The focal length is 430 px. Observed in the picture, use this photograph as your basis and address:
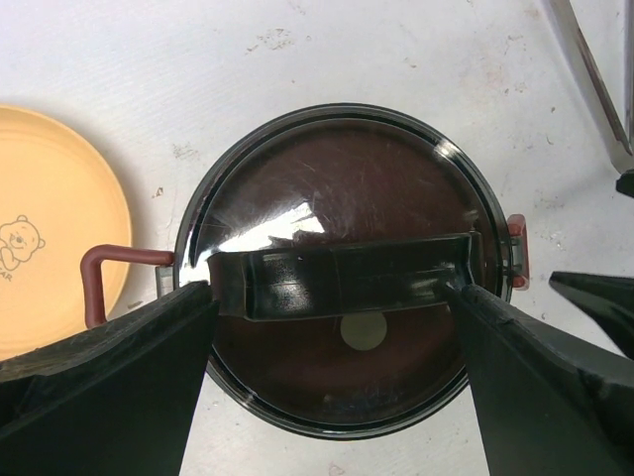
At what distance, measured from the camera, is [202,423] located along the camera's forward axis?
356 millimetres

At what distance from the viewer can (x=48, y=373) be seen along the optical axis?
0.074 m

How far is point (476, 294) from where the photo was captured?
12.7cm

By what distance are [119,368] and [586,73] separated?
438 millimetres

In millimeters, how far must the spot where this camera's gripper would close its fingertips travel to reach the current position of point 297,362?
52

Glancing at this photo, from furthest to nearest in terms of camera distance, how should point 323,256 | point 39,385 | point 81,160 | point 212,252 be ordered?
1. point 81,160
2. point 212,252
3. point 323,256
4. point 39,385

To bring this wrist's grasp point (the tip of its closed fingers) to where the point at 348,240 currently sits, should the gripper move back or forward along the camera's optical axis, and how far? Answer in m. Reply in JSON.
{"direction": "forward", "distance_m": 0.022}

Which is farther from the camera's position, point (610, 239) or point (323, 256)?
point (610, 239)

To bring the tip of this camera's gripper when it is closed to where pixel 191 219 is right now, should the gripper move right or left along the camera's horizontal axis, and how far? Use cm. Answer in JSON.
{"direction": "left", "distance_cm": 5.6}

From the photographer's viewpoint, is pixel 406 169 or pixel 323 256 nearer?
pixel 323 256

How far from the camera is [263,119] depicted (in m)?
0.362

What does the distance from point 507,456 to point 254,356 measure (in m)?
0.110

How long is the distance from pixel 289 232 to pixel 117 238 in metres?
0.228

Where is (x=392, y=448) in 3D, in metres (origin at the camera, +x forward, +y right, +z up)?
(0.360, 0.065, -0.181)

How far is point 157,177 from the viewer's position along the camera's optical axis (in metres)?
0.359

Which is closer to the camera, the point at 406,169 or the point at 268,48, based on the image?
the point at 406,169

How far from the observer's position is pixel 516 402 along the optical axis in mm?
92

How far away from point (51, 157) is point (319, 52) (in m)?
0.231

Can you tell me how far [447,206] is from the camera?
7.02 inches

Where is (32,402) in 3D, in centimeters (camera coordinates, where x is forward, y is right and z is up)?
(6.8, -4.3, -2.5)

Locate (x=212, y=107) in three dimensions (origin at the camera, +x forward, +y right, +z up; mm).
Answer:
(361, -85, 107)

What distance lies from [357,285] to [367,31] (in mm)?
298

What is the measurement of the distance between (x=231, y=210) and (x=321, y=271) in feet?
0.175

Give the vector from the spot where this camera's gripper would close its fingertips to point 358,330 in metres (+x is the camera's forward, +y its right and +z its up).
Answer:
(0.042, 0.012, -0.023)

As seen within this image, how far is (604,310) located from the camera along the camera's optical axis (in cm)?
18.7

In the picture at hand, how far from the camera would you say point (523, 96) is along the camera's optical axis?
0.369m

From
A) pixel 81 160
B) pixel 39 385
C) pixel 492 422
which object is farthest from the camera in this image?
pixel 81 160
